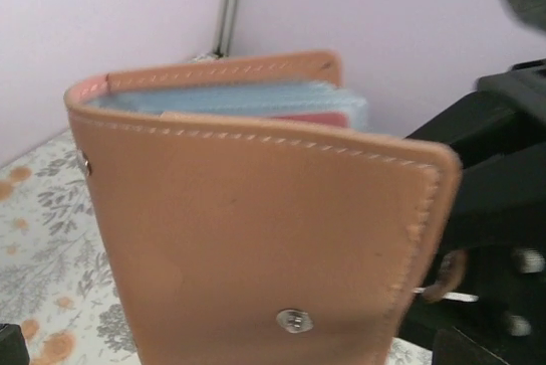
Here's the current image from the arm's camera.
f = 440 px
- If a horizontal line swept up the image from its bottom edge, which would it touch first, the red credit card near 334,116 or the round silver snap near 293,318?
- The round silver snap
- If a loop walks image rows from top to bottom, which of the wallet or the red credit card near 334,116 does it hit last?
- The wallet
